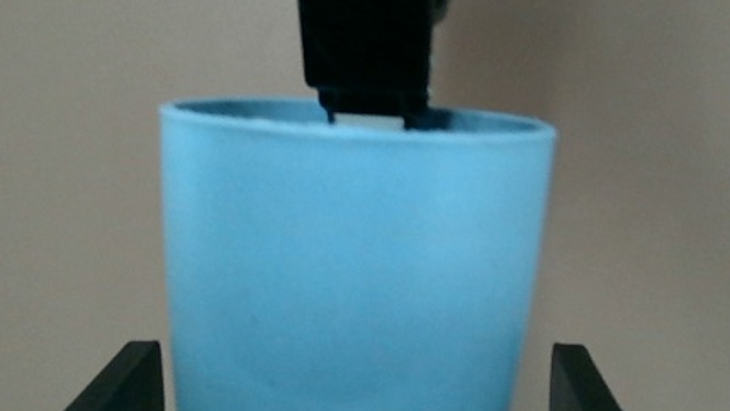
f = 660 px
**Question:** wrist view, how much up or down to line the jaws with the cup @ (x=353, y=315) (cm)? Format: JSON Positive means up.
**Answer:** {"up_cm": 3}

